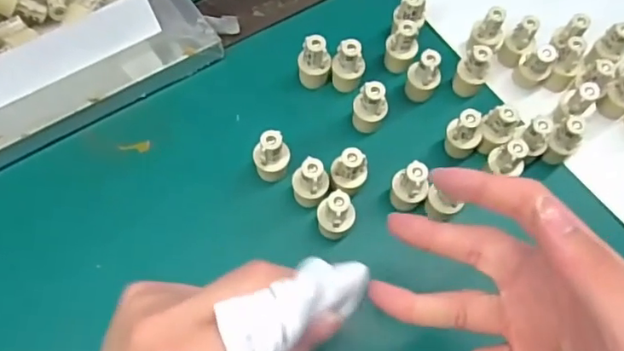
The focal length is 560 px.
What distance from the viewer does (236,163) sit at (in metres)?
0.39

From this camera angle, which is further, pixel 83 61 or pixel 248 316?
pixel 83 61

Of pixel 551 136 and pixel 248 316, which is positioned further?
pixel 551 136

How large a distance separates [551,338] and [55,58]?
35.0 cm

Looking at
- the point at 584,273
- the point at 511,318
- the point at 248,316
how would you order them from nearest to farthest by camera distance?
the point at 584,273 → the point at 248,316 → the point at 511,318

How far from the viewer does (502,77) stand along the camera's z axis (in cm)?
43.0

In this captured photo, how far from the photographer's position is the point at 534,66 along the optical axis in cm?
40.4

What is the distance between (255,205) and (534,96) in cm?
22.9

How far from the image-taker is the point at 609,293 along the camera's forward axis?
0.19 meters

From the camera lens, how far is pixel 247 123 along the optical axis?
1.327 feet

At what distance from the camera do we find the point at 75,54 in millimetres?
388

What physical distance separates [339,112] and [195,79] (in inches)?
4.31

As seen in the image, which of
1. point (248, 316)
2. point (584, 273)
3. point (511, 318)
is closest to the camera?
point (584, 273)

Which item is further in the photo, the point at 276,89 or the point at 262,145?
the point at 276,89

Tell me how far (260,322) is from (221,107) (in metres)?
0.22

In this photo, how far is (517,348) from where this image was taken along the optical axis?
25.1 centimetres

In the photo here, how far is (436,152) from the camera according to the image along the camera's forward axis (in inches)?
15.83

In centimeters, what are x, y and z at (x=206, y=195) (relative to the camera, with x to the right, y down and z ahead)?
(-7.4, 1.4, 39.4)

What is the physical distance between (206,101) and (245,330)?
8.96 inches

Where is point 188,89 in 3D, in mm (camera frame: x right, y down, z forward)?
(-91, -64, 410)

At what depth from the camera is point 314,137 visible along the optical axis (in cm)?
40.5

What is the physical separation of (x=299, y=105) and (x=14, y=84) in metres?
0.19

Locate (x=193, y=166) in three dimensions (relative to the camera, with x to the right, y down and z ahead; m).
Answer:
(-0.084, -0.006, 0.397)
